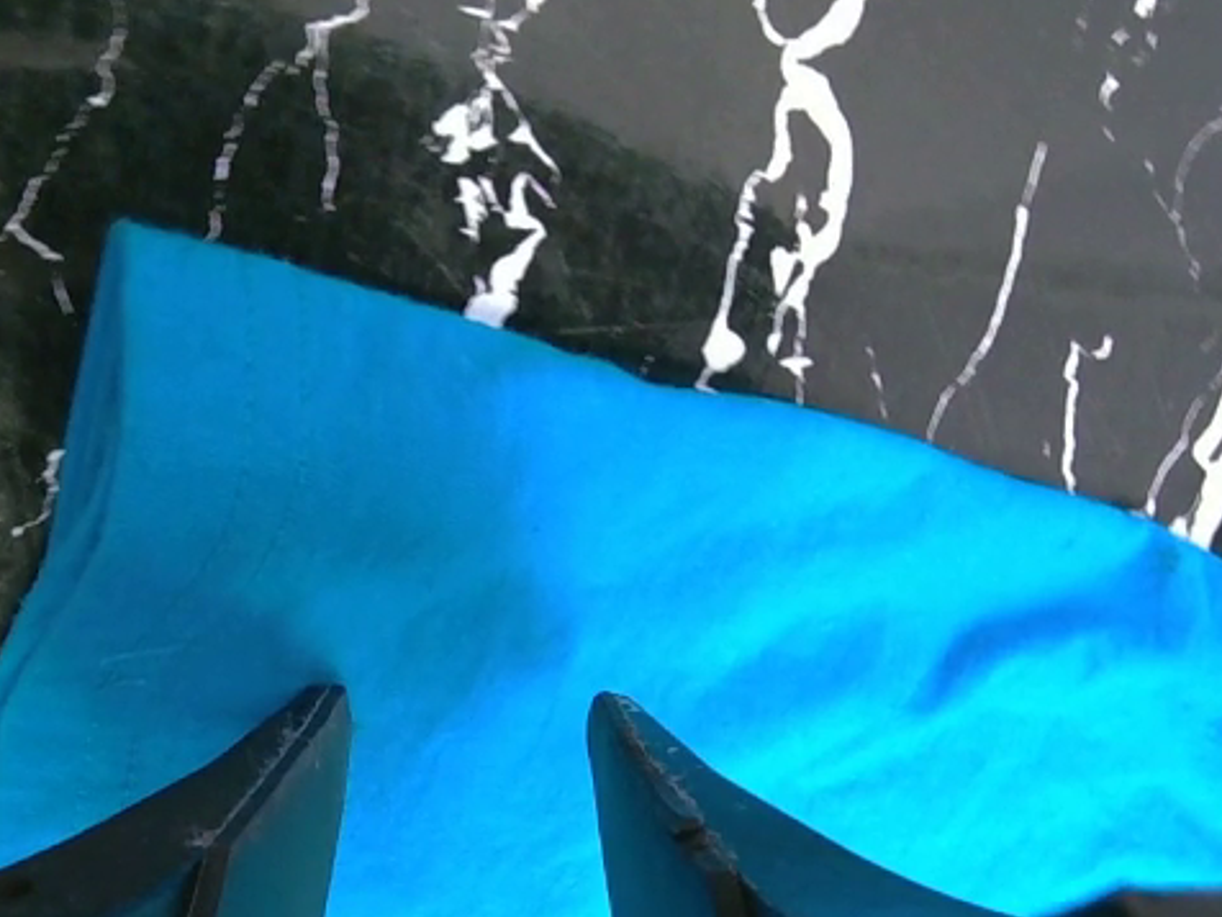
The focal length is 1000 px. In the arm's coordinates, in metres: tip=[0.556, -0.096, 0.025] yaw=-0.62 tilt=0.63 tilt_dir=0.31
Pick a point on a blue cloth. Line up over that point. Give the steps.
Blue cloth: pixel (969, 669)
Spot straight below the gripper: (438, 686)
Offset right in the picture ~ 0.114 m
Offset up in the picture ~ -0.017 m
Picture right, in the arm's axes = (cos(yaw), sin(yaw)) = (cos(-0.62), sin(-0.62)) = (0.814, -0.581)
Picture up, in the arm's axes = (-sin(yaw), cos(yaw)) = (0.581, 0.814)
Move = offset right * picture right + offset up * picture up = 0.114 * (0.814, -0.581) + (-0.017) * (0.581, 0.814) = (0.083, -0.080) m
Target = tip + move = (0.556, -0.096) + (0.083, -0.080) = (0.639, -0.176) m
Distance to move = sqrt(0.083**2 + (-0.080)**2) = 0.115 m
Already lined up (within 0.02 m)? 0.115 >= 0.02, so no
